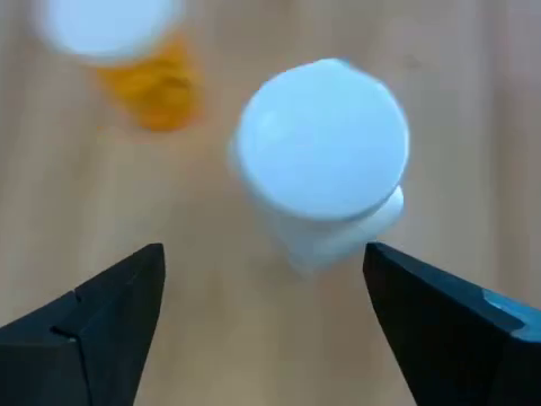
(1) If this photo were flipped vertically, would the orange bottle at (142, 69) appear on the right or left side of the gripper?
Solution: left
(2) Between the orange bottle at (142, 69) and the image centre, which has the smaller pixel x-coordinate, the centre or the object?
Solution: the object
